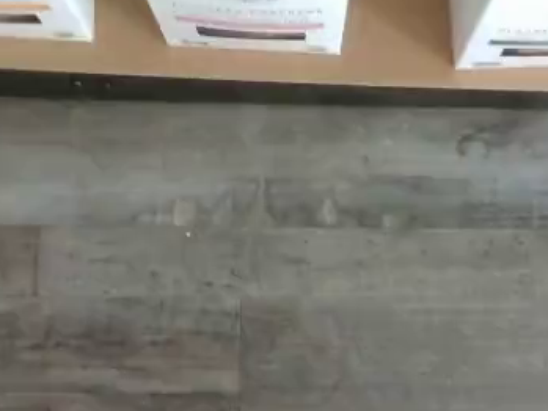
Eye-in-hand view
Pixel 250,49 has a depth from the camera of 0.67 m.
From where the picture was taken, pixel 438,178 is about 0.72 m away.
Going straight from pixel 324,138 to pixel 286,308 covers 0.13 m.
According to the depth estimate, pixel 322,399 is 0.70 m from the camera.
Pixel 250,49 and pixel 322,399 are 0.26 m apart.
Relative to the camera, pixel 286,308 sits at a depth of 0.71 m.
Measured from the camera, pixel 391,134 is 0.73 m away.
